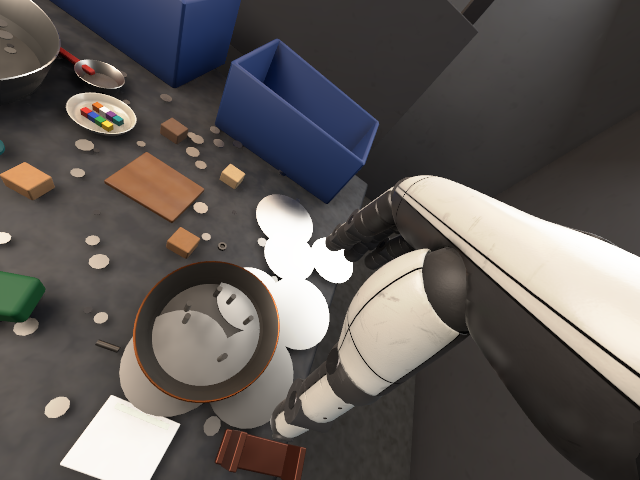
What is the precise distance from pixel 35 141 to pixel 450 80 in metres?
1.884

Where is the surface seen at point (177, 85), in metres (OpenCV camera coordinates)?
(-0.436, -0.473, 0.818)

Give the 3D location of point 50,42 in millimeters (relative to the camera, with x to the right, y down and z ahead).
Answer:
(-617, -452, 611)

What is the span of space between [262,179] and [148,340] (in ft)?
1.721

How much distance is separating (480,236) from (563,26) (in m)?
1.977

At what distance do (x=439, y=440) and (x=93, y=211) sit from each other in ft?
5.641

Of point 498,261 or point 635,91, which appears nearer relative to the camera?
point 498,261

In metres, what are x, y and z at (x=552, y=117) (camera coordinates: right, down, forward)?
(1.377, -0.725, 1.582)

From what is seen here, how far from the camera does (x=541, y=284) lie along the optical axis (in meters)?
0.069

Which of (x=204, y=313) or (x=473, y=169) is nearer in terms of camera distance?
(x=204, y=313)

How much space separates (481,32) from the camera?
141.6 centimetres

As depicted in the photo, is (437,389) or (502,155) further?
(502,155)

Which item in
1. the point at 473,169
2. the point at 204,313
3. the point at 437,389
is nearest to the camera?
the point at 204,313

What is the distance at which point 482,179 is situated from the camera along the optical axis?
6.444 ft

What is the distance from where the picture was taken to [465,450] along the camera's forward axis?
123.2cm

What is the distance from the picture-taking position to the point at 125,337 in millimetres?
478

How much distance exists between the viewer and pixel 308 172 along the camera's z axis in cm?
84.9

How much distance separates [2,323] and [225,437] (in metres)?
0.395

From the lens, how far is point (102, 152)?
24.20 inches

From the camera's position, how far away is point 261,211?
0.751 metres

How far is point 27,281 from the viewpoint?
0.393 metres

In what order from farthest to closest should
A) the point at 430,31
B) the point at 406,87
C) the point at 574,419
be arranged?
1. the point at 406,87
2. the point at 430,31
3. the point at 574,419

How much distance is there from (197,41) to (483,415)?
185.4 centimetres
